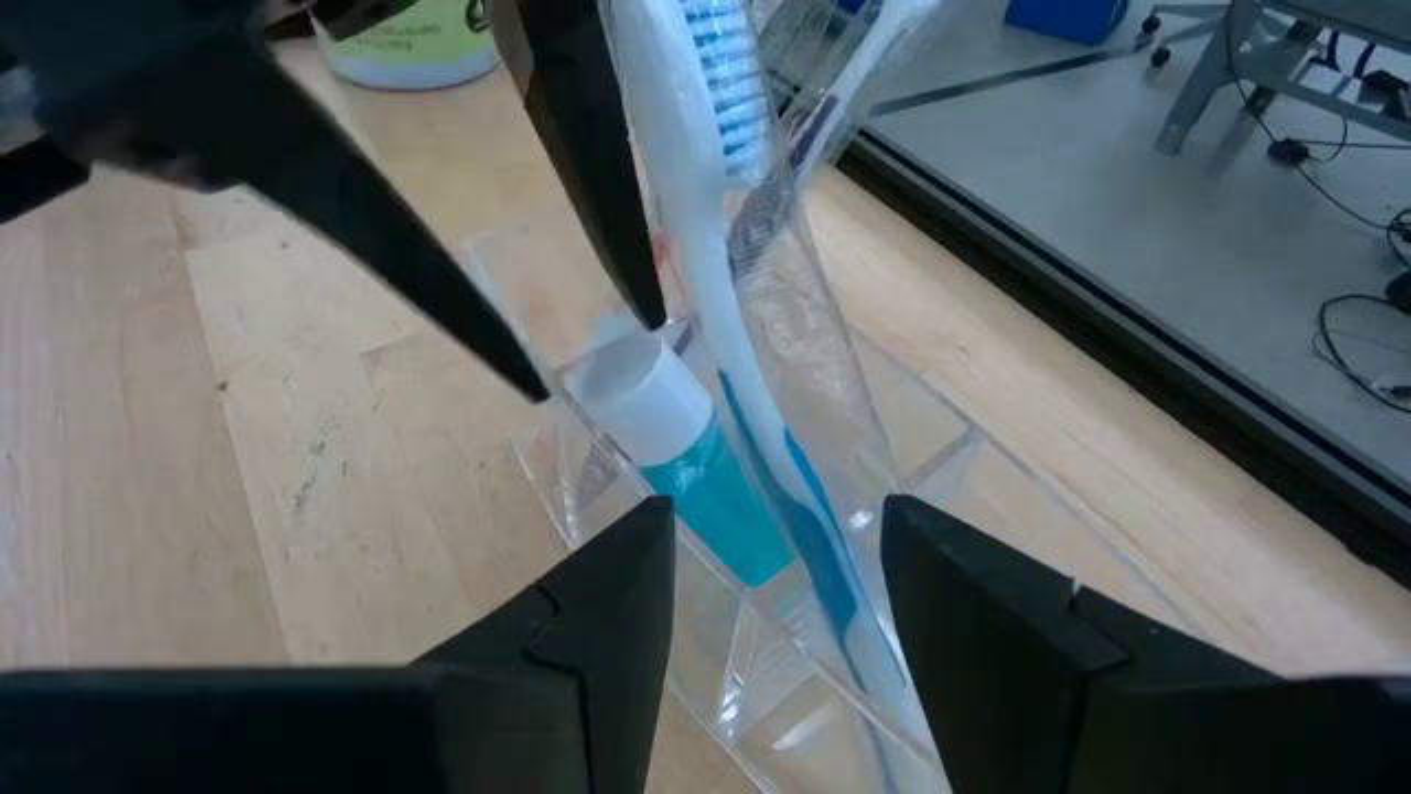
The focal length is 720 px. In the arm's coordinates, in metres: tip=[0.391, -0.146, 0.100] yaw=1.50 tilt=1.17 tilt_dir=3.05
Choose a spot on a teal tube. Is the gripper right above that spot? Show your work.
Teal tube: pixel (693, 457)
Going straight down, the gripper lands at: (733, 765)
Offset right in the image ≈ -0.012 m
Offset up in the image ≈ 0.044 m
Image right, in the arm's axes = (cos(yaw), sin(yaw)) = (cos(1.50), sin(1.50)) = (0.071, 0.997)
Image up, in the arm's axes = (-sin(yaw), cos(yaw)) = (-0.997, 0.071)
Move = offset right × image right + offset up × image up = -0.012 × (0.071, 0.997) + 0.044 × (-0.997, 0.071) = (-0.045, -0.009) m
Target = tip + move = (0.391, -0.146) + (-0.045, -0.009) = (0.346, -0.155) m
Length of the move = √((-0.045)² + (-0.009)²) = 0.046 m
Lined up (within 0.02 m)? 0.046 ≥ 0.02, so no
